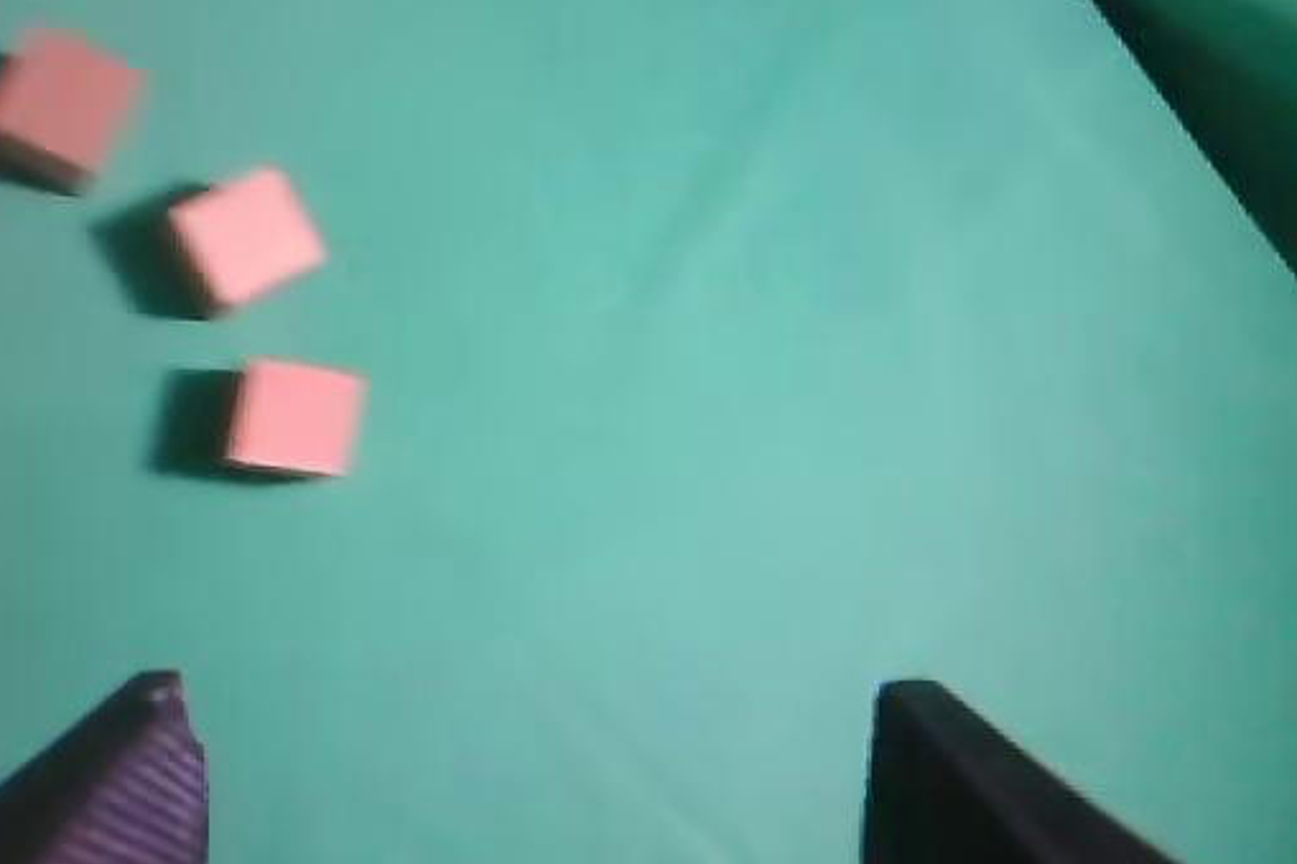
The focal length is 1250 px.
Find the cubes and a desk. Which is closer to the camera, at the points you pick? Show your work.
Cubes: pixel (256, 235), depth ≈ 35.3 cm
Desk: pixel (742, 335), depth ≈ 43.6 cm
Compare the depths: 35.3 < 43.6
Answer: cubes
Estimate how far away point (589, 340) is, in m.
0.415
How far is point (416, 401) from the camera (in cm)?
39.1
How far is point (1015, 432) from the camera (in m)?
0.472
